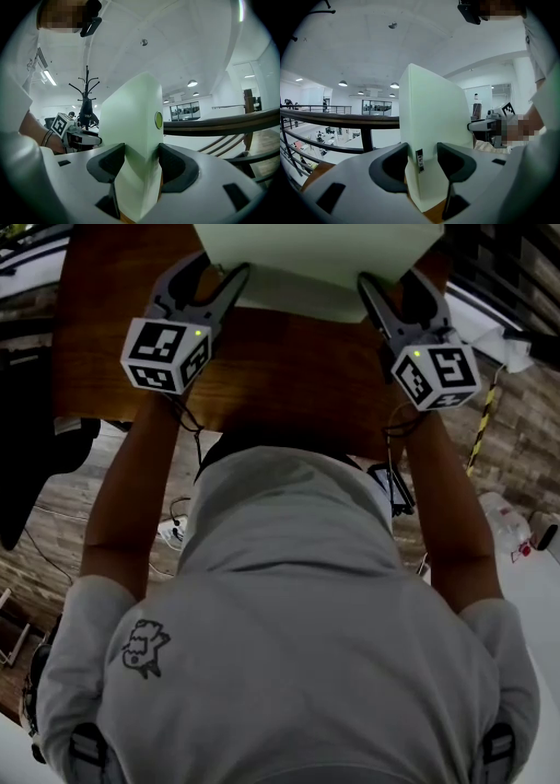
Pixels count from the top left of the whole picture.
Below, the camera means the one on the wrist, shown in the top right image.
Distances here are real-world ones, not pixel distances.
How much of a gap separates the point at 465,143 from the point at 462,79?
414.7 cm

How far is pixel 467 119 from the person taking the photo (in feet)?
0.499

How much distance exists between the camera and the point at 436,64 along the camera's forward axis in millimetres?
2116

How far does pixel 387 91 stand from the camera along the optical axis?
17.704 ft

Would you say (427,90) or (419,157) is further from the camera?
(427,90)

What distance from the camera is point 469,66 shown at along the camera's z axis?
119.9cm

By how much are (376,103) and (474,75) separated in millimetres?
7798

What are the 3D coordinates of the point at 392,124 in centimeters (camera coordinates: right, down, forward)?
(-17.1, 7.2, 37.1)

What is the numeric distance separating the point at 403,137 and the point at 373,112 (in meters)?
7.149

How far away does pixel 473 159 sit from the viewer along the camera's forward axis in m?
0.039

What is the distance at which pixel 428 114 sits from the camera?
3.91 inches

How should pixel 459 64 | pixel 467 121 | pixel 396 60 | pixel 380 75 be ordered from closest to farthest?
pixel 467 121 → pixel 459 64 → pixel 396 60 → pixel 380 75

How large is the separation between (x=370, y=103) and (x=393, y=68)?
4.363 meters

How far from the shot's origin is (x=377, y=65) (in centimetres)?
280.0

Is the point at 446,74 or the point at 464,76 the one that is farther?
the point at 464,76

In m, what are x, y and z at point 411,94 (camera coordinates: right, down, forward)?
(-0.013, -0.025, 0.092)

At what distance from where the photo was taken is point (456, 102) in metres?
0.134
